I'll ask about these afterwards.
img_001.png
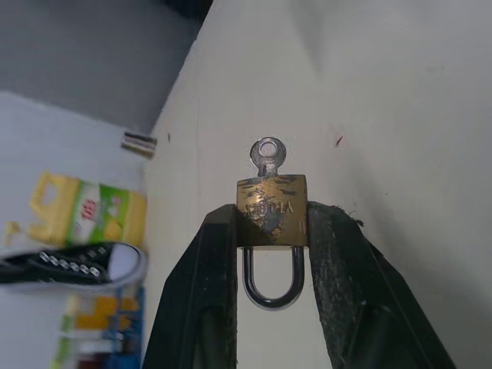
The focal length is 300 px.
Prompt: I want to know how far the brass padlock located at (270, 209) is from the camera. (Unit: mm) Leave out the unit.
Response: 94

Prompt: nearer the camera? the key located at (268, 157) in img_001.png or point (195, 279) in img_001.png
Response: point (195, 279) in img_001.png

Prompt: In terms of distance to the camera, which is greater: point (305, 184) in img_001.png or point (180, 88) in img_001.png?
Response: point (180, 88) in img_001.png

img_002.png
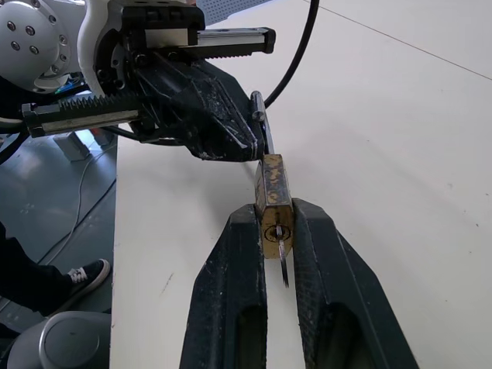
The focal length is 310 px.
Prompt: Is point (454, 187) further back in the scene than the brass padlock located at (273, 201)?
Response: Yep.

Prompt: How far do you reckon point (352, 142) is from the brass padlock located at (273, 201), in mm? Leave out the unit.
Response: 178

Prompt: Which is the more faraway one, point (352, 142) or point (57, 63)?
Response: point (352, 142)

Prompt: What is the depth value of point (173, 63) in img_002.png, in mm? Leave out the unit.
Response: 127

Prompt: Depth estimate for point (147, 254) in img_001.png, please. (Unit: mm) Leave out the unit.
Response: 559

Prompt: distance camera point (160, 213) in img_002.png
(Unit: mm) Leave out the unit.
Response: 252

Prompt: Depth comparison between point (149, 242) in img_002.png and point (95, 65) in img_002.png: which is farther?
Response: point (149, 242) in img_002.png

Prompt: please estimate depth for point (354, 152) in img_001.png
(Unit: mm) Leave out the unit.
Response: 184

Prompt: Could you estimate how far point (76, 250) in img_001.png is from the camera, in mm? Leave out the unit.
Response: 487

